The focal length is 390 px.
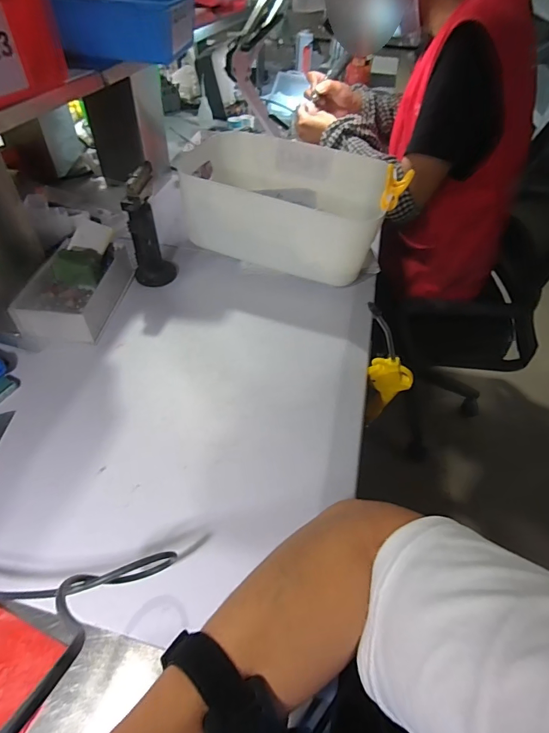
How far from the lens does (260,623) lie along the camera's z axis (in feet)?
0.76

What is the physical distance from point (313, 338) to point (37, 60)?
16.13 inches

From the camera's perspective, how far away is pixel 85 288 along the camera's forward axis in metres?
0.51

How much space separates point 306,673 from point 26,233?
56.1 centimetres

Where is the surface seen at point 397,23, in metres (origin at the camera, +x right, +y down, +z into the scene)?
(0.242, -0.675, 0.758)

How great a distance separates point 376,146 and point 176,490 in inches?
31.23

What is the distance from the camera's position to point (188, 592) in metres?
0.32

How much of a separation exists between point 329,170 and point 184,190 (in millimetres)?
244

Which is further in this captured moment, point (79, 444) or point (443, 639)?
point (79, 444)

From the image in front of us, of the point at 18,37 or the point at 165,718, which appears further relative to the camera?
the point at 18,37

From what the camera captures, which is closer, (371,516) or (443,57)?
(371,516)

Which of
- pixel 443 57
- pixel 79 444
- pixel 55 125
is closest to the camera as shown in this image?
pixel 79 444

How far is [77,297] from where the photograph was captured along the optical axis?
502mm

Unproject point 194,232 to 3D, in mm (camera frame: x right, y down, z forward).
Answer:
(-124, -207, 596)

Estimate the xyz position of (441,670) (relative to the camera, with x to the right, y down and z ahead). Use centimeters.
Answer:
(8.0, 14.6, 19.2)

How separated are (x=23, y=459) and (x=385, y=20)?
3.229 feet

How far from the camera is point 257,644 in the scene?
22.5 cm

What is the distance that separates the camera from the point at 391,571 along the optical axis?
0.24 m

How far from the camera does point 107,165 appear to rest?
723 millimetres

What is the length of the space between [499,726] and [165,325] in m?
0.47

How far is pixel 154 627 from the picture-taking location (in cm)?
29.9

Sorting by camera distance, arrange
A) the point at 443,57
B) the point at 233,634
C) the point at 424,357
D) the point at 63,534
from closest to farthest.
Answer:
the point at 233,634
the point at 63,534
the point at 443,57
the point at 424,357

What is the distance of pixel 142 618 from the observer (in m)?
0.30
